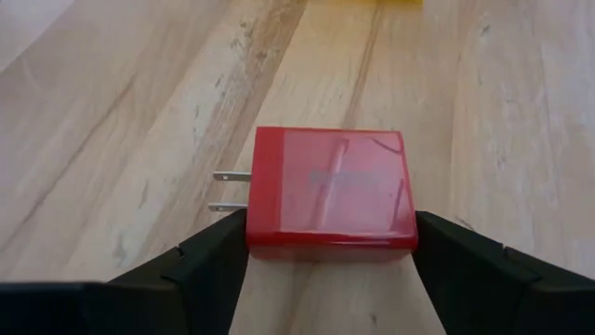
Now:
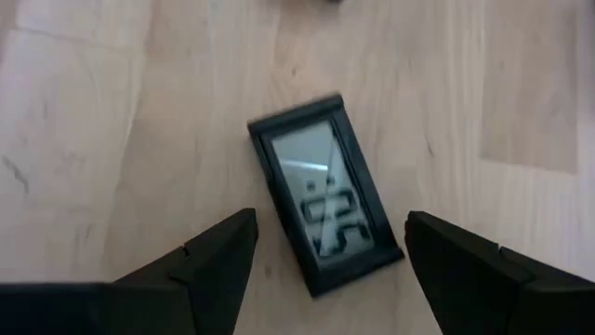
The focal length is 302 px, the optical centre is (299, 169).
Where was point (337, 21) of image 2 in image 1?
out of view
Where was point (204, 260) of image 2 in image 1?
on the gripper
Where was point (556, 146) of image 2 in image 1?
out of view
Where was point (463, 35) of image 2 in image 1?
out of view
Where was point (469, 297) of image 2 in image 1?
on the gripper
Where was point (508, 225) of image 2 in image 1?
out of view
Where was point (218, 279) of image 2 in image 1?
on the gripper
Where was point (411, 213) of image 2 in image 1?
on the gripper
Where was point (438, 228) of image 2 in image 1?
on the gripper
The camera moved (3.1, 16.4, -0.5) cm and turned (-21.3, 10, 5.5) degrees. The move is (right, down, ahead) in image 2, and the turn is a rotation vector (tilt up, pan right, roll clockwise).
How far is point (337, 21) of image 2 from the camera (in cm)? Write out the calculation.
In image 1: out of view, so can't triangulate
Estimated depth: about 11.9 cm
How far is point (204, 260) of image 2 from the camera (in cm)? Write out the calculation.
In image 1: it moves with the camera, so can't triangulate
Estimated depth: about 6.7 cm
